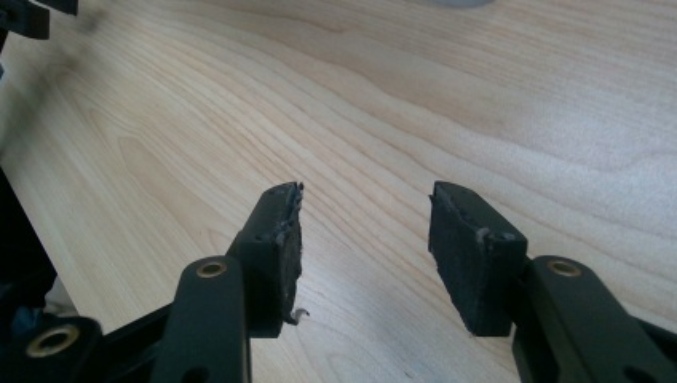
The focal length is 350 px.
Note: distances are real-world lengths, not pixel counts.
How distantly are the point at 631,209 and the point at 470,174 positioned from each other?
0.160 ft

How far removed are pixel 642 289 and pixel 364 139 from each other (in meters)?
0.108

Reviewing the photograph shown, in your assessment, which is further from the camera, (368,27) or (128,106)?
(128,106)

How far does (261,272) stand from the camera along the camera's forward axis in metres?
0.073

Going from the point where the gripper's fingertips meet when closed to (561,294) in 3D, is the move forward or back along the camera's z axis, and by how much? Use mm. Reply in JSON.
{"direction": "back", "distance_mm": 52}

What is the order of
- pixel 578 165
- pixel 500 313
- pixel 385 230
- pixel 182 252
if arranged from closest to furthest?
pixel 500 313 < pixel 578 165 < pixel 385 230 < pixel 182 252

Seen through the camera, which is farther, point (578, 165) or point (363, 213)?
point (363, 213)

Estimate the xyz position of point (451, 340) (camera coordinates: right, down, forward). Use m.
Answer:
(0.041, 0.055, 0.126)

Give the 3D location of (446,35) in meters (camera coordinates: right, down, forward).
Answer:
(0.045, -0.064, 0.142)

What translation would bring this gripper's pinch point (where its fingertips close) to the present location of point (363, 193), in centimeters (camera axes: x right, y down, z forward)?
(0.2, -0.5, 3.9)

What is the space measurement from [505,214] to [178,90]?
0.213 m

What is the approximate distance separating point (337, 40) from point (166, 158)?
0.137 m

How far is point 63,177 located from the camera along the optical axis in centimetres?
30.1

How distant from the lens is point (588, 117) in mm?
114

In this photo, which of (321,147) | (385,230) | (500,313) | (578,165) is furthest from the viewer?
(321,147)

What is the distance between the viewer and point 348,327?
147 mm

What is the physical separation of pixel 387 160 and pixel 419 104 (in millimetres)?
27

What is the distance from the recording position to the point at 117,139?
262mm

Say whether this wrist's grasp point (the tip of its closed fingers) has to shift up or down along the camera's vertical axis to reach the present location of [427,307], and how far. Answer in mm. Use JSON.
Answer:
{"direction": "down", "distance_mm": 38}

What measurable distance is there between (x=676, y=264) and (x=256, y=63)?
197 millimetres

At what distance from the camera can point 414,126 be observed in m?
0.144

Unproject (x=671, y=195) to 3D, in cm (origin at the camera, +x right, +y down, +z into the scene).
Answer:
(9.8, 0.1, 10.1)

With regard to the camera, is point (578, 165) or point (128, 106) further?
point (128, 106)

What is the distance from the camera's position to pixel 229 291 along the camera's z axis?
63 millimetres

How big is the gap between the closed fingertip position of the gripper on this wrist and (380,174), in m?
0.040

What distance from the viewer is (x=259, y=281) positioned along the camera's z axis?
0.074 metres

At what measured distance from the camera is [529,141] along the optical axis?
0.400ft
